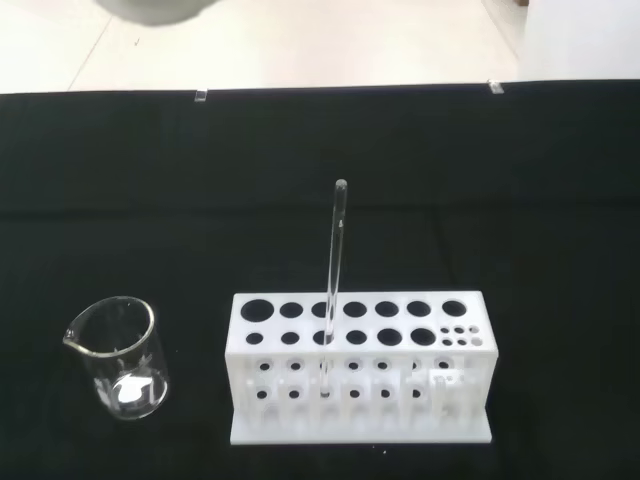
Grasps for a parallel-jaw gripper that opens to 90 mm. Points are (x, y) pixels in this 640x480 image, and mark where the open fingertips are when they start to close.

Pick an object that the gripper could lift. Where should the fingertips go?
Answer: [[341, 172], [354, 242]]

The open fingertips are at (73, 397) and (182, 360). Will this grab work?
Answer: No

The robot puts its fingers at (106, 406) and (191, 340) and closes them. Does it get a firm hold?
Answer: No

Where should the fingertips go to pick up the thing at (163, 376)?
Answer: [[62, 366], [166, 328]]

